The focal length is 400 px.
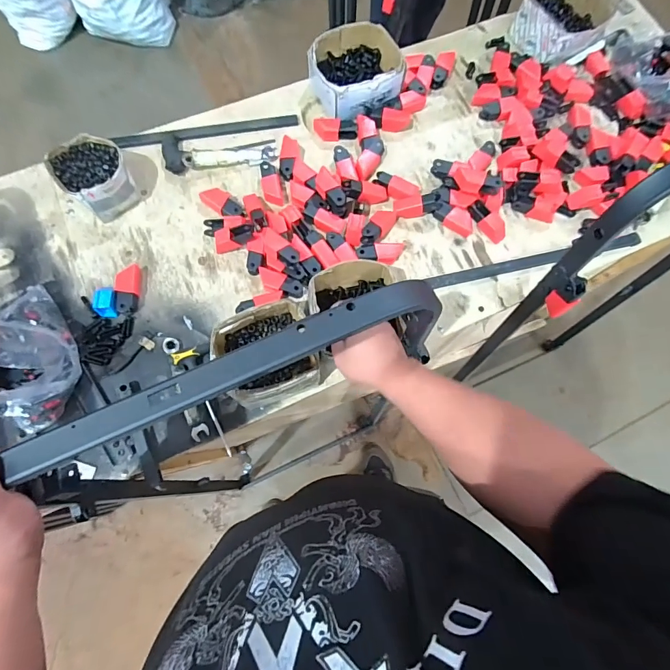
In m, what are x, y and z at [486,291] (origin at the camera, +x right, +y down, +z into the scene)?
(0.284, -0.081, 0.746)

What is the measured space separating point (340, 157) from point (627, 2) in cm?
96.3

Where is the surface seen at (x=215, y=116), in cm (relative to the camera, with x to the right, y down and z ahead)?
(-24.9, -45.5, 83.3)

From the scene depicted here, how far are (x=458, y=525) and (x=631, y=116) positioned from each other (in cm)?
106.2

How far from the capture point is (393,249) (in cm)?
76.4

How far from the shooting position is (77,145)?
72.9cm

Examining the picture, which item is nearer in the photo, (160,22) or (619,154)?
(619,154)

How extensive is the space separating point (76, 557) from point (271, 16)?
8.530 ft

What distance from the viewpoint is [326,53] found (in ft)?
2.745

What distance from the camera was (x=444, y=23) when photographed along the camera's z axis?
1.661 metres

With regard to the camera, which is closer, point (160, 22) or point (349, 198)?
point (349, 198)

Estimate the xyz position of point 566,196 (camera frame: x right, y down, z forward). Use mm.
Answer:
(465, -279, 801)

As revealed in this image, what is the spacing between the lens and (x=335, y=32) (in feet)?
2.702

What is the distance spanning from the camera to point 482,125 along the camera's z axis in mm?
878

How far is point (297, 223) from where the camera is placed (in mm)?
740

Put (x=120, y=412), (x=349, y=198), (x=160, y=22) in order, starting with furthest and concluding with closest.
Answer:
(x=160, y=22) → (x=349, y=198) → (x=120, y=412)

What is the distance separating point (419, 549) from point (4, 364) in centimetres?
68.4

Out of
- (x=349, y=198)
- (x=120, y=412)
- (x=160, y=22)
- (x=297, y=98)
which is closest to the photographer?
(x=120, y=412)

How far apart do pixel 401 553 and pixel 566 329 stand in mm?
1494

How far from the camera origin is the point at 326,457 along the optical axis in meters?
1.397

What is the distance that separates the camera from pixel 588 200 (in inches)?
30.85

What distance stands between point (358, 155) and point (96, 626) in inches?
61.20
